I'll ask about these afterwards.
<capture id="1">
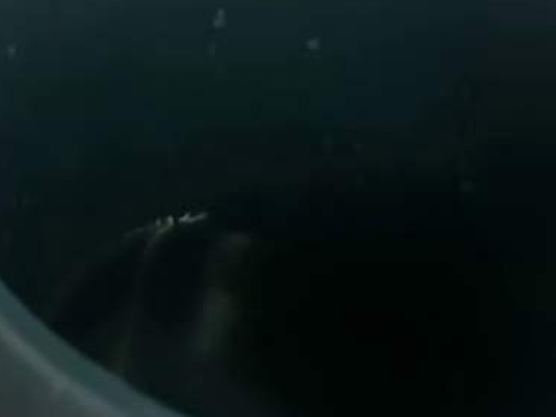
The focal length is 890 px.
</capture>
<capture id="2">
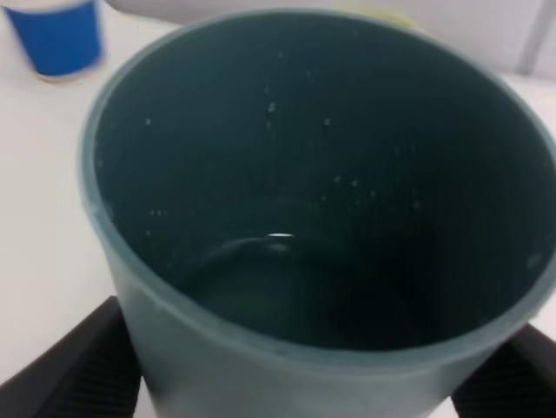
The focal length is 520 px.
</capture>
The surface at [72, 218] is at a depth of 31.0 cm.
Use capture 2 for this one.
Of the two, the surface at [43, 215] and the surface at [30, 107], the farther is the surface at [30, 107].
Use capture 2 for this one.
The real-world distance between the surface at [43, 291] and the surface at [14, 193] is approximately 8.5 cm.
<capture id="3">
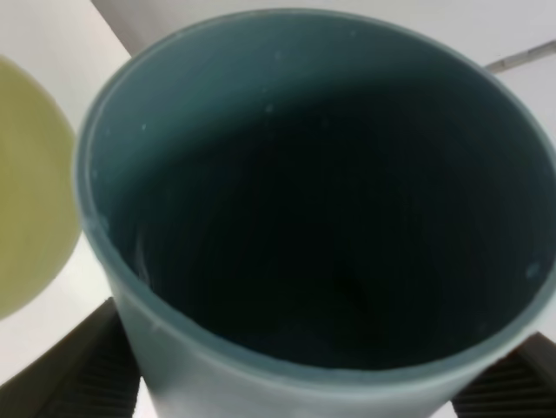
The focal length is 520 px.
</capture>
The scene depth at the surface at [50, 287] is 21.0 cm.
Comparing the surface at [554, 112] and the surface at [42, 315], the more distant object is the surface at [554, 112].
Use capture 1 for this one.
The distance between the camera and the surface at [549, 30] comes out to 10.5 cm.
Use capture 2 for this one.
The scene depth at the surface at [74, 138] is 36.5 cm.
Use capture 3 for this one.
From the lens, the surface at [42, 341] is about 20.5 cm away.
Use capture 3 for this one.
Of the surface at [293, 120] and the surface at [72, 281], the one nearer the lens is the surface at [293, 120].
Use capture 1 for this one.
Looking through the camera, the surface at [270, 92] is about 12.9 cm away.
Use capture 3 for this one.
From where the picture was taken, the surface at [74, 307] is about 21.6 cm away.
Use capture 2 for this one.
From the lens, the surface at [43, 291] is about 27.3 cm away.
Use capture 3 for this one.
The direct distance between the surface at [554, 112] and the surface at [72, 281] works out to 28.2 cm.
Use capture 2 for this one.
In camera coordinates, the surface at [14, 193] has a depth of 32.6 cm.
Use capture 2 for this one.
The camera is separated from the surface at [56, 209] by 31.6 cm.
